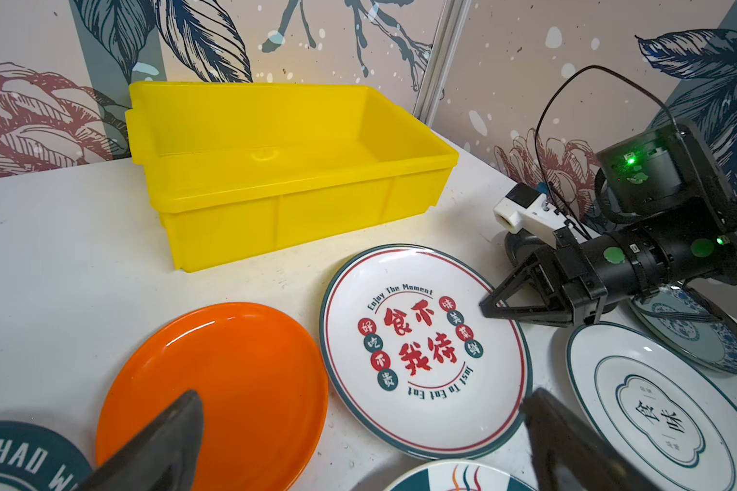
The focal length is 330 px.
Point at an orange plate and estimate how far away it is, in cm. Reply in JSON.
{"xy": [237, 352], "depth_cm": 27.3}
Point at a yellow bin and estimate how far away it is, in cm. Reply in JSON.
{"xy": [276, 165], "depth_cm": 49.7}
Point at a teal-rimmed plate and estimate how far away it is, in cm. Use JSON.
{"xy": [427, 366], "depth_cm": 30.5}
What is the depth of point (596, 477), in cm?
6.7
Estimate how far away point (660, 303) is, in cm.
44.9
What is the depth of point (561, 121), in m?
0.62
